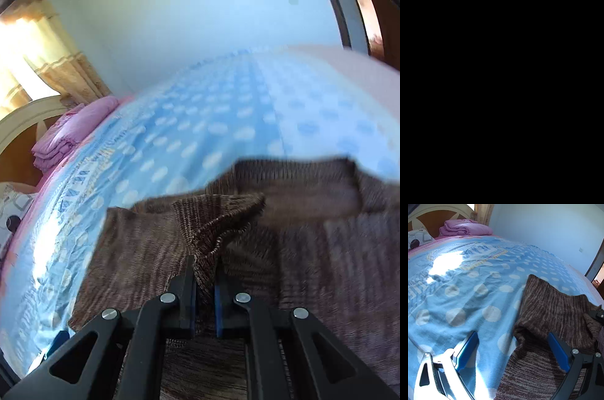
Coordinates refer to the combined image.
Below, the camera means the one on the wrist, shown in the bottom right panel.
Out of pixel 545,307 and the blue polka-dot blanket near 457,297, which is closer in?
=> the blue polka-dot blanket near 457,297
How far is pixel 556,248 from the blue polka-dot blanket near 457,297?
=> ~216.8 centimeters
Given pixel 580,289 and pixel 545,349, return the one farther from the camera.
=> pixel 580,289
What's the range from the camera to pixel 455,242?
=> ~38.3 centimeters
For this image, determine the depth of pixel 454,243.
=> ~37.5 centimeters
